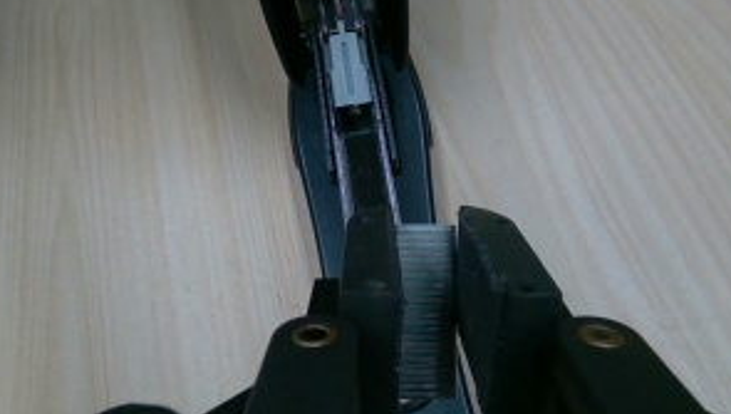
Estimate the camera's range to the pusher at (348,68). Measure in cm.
17.6 cm

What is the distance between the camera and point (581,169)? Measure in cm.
20.4 cm

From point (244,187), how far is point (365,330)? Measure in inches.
5.9 in

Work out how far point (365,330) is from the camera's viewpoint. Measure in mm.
75 mm

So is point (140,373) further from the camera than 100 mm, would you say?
yes

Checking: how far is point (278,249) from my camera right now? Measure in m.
0.203 m

